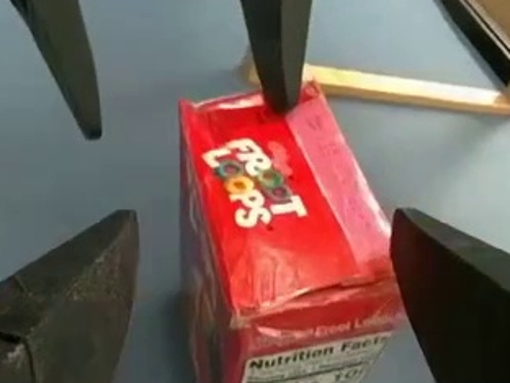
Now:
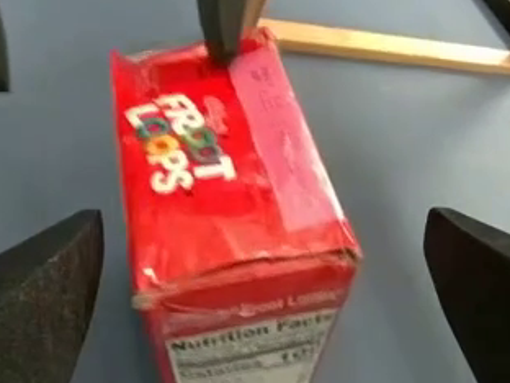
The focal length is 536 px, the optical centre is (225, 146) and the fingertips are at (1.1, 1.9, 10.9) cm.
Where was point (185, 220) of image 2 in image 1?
[268, 251]
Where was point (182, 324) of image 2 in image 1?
[264, 344]
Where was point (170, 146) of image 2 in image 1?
[247, 186]
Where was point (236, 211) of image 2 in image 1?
[310, 244]
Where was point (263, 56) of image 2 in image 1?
[316, 106]
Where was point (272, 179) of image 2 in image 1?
[337, 215]
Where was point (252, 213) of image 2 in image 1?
[324, 246]
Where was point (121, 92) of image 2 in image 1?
[195, 137]
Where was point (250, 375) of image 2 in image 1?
out of view
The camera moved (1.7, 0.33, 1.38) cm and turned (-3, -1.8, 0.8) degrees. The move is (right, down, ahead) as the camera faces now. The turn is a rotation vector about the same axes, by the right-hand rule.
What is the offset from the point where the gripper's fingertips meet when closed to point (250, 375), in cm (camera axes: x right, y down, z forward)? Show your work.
In image 1: out of view, so can't triangulate
Depth ≈ 13.7 cm
Right of the camera = (x - centre x) * depth / focal length = (250 - 225) * 13.7 / 536 = 0.6 cm
Down from the camera = (y - centre y) * depth / focal length = (375 - 146) * 13.7 / 536 = 5.9 cm
From the fingertips = (right, down, depth) - fingertips = (0.6, 5.9, 13.7) - (1.1, 1.9, 10.9) = (-0.5, 4.0, 2.8) cm
Is that point where the fingertips would close? no
